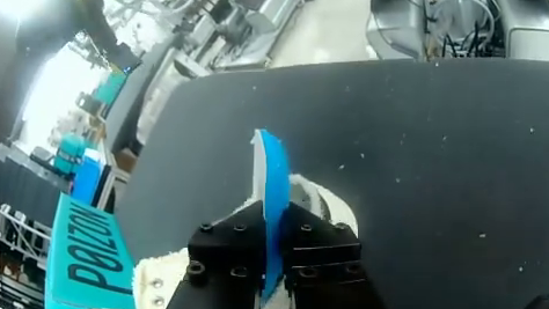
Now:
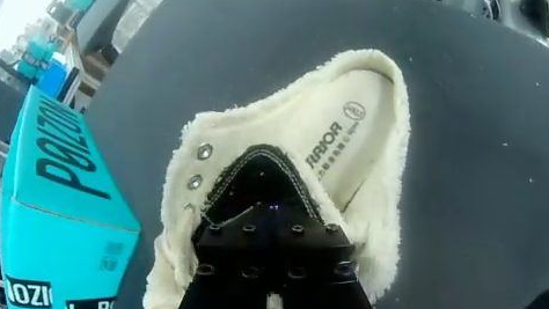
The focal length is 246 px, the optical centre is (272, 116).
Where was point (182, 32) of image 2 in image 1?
[178, 142]
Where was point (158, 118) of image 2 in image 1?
[165, 227]
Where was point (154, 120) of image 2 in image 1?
[163, 229]
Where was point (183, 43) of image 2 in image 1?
[179, 153]
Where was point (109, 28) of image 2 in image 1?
[131, 125]
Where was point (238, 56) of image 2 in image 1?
[216, 169]
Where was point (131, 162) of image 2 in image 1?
hidden
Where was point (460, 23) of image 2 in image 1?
[422, 83]
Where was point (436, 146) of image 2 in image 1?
[388, 253]
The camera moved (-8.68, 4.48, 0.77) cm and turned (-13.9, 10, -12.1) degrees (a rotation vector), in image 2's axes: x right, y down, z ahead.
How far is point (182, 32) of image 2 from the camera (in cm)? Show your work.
Same point in image 1: (178, 142)
Lens distortion: too large to triangulate
Estimated depth ≈ 37.1 cm
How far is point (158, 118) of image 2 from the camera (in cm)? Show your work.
Same point in image 1: (165, 227)
Lens distortion: too large to triangulate
Estimated depth ≈ 29.8 cm
